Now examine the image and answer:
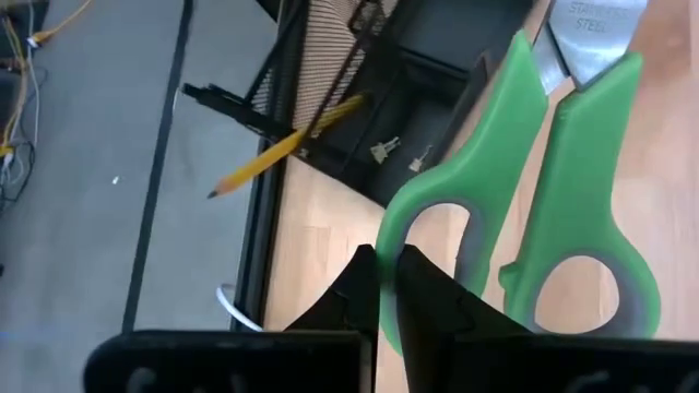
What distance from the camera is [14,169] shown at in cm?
201.3

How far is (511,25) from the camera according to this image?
26.1 cm

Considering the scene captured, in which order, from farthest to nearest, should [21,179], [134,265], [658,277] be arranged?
[21,179] → [134,265] → [658,277]

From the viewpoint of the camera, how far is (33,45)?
221.1cm

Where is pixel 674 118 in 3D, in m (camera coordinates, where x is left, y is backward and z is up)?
(-0.200, -0.217, 0.051)

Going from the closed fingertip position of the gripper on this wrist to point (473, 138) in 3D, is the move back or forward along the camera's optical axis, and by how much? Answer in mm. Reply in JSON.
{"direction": "back", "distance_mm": 21}

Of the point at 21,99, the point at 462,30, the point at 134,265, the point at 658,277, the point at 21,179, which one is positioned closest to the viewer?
the point at 658,277

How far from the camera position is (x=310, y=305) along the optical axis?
0.286 meters

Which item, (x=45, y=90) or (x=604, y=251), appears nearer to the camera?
(x=604, y=251)

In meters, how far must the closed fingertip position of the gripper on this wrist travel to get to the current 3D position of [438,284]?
0.034

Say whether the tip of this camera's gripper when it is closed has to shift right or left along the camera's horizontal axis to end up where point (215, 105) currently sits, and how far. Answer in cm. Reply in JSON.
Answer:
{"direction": "left", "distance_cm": 9.0}

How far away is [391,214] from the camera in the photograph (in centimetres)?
9.6

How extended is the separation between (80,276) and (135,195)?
0.464 meters

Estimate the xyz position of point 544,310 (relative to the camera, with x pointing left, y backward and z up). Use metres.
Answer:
(-0.123, -0.225, -0.071)

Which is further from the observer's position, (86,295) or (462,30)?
(86,295)

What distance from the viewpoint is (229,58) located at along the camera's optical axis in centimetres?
154.1

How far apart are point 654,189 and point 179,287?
1.513 m

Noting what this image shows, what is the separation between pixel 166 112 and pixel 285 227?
160.2 cm

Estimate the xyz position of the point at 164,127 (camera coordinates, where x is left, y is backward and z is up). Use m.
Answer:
(0.865, -1.613, 0.334)

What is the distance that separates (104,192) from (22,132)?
919 millimetres

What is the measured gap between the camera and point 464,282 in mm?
100

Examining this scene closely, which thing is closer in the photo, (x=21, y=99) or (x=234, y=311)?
(x=234, y=311)

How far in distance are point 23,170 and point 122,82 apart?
0.832 metres

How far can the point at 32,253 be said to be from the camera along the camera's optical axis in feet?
5.851

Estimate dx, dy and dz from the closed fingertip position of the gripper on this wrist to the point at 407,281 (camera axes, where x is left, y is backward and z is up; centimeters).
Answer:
(-0.2, 2.9, 0.1)

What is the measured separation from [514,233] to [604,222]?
15.9cm

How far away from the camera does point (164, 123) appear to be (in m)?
1.618
